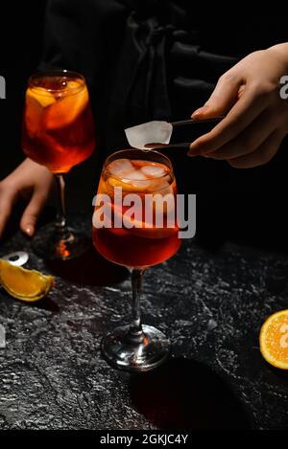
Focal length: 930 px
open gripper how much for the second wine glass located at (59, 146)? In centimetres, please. Around 8.3 centimetres, I'd say.
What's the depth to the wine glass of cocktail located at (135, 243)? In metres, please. I'd estimate 0.914 metres.
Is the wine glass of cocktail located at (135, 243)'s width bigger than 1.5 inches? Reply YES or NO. YES.
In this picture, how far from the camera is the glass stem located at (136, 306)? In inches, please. Approximately 38.7 inches.
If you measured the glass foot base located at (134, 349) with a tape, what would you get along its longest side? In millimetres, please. around 72 millimetres
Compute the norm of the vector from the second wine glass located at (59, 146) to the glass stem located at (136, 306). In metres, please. I get 0.238 metres.
